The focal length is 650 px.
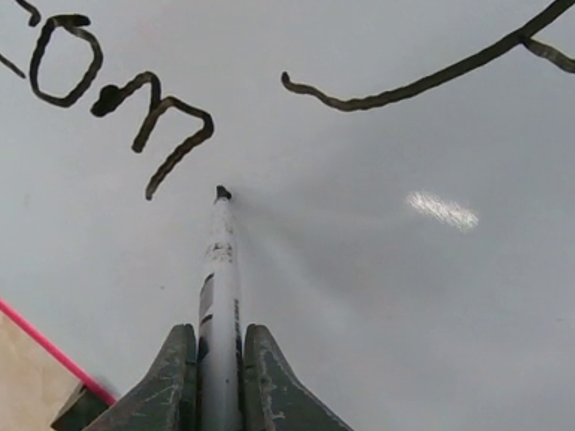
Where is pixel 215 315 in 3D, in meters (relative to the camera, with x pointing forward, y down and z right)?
(0.134, 0.021, -0.015)

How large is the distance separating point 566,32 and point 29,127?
15.7 centimetres

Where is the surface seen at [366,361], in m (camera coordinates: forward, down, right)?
(0.205, 0.047, 0.025)

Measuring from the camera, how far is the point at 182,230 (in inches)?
8.08

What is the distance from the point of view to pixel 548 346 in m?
0.18

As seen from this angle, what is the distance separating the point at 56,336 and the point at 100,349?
0.074 feet

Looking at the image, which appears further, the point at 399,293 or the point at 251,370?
the point at 399,293

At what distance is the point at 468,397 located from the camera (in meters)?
0.20

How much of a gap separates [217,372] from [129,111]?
0.351 feet

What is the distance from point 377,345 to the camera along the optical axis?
20.0 cm

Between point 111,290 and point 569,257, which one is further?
point 111,290

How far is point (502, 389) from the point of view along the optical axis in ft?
0.62

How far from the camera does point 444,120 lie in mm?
154

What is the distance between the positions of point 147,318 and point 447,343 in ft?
0.36

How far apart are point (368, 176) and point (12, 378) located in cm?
21.6

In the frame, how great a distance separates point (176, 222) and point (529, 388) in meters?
0.12

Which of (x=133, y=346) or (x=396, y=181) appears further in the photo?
(x=133, y=346)

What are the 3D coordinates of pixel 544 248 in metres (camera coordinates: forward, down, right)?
(0.161, 0.008, 0.062)

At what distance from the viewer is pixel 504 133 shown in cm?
15.0

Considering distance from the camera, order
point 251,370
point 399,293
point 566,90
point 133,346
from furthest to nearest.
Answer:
point 133,346, point 399,293, point 566,90, point 251,370

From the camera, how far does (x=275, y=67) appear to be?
0.533 feet

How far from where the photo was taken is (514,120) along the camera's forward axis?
14.8 centimetres

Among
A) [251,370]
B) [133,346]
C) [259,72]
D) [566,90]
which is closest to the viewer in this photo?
[251,370]
